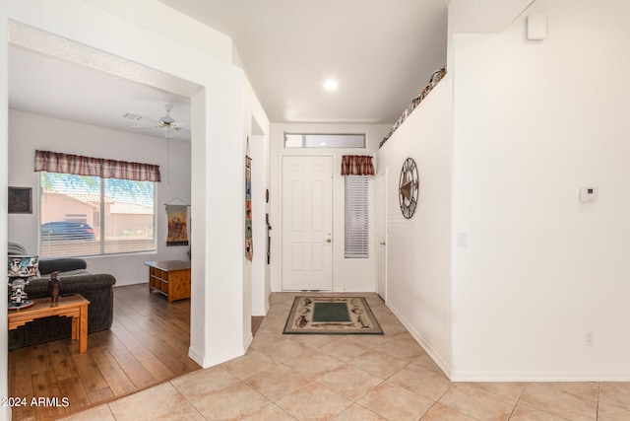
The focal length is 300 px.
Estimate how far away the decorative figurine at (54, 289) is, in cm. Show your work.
Endpoints: (54, 271), (55, 303)
Physical size ≈ 30.1 cm
Apparent size = √((55 − 54)² + (303 − 271)²) = 32 px
Depth = focal length × physical size / apparent size = 300 × 30.1 / 32 = 282.2 cm
